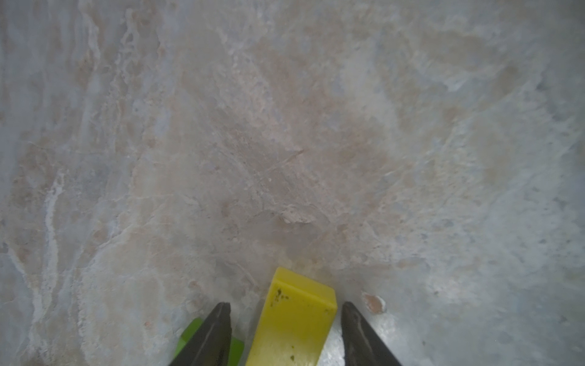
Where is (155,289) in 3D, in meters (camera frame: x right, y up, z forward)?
(-0.072, -0.051, 0.116)

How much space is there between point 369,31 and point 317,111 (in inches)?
1.46

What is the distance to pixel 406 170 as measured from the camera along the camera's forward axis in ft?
0.293

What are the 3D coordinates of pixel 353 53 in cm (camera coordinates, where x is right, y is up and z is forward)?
(3.1, 5.7, 8.9)

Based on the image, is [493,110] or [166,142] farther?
[166,142]

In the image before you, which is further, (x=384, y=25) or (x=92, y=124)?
(x=92, y=124)

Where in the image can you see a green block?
(189, 331)

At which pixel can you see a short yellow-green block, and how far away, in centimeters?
[297,320], 8.8 centimeters

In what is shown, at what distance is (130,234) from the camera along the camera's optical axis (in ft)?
0.380

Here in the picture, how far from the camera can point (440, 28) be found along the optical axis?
0.272 ft

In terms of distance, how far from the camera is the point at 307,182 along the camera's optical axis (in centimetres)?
9.7

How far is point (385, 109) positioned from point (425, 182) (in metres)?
0.034

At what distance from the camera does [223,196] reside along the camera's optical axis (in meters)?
0.105

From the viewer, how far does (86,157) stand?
118 mm

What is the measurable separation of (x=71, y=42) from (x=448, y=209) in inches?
8.14

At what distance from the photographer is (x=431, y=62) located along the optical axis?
0.084m

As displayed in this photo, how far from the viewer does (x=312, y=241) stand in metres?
0.099

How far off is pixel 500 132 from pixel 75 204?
215mm
